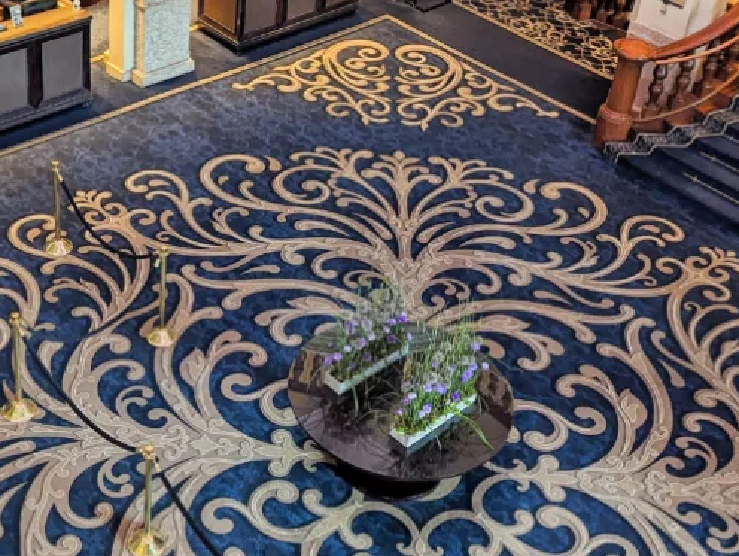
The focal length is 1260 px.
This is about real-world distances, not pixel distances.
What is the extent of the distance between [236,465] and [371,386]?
100 cm

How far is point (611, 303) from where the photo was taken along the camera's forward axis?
10.0 meters

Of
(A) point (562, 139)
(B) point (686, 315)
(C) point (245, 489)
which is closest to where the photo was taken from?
(C) point (245, 489)

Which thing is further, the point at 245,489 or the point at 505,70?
the point at 505,70

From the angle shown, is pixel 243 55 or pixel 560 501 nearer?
pixel 560 501

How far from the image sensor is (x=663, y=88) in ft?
38.2

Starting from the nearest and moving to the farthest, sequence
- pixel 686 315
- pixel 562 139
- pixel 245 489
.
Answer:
pixel 245 489
pixel 686 315
pixel 562 139

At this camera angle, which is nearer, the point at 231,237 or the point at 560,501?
the point at 560,501

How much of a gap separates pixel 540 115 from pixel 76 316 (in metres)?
5.28

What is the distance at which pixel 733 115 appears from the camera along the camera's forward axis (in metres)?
11.7

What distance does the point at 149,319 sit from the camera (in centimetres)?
917

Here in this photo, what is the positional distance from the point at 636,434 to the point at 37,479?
3.99m

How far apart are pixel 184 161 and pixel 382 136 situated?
1.91 meters

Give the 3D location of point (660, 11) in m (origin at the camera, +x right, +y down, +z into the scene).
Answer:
(2.78, -2.56, 12.14)

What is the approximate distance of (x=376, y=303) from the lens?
9.28m

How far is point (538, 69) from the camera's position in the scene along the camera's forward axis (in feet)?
43.0

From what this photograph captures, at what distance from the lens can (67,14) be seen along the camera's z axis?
436 inches

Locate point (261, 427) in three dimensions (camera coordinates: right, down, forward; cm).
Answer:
(-72, 98, 847)

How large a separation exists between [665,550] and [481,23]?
7397 millimetres

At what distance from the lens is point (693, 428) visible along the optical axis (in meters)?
9.00

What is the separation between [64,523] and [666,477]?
3.87 meters

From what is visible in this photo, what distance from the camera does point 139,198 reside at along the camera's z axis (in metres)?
10.4

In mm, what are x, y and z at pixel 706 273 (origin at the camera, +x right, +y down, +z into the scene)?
(2704, -58, 10501)
